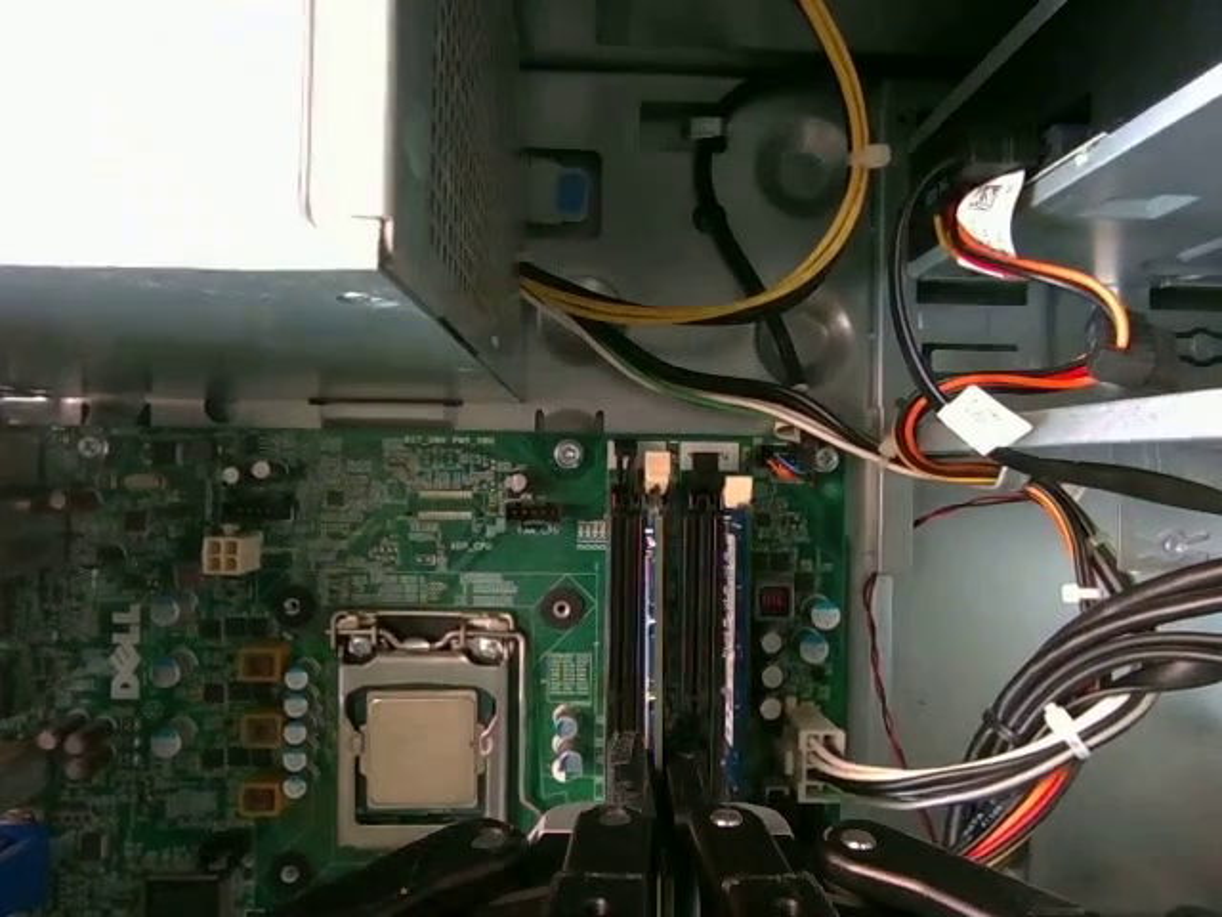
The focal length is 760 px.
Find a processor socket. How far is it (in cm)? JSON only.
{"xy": [419, 746], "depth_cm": 20.6}
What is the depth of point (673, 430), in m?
0.22
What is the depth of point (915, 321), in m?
0.22
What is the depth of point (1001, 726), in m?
0.17
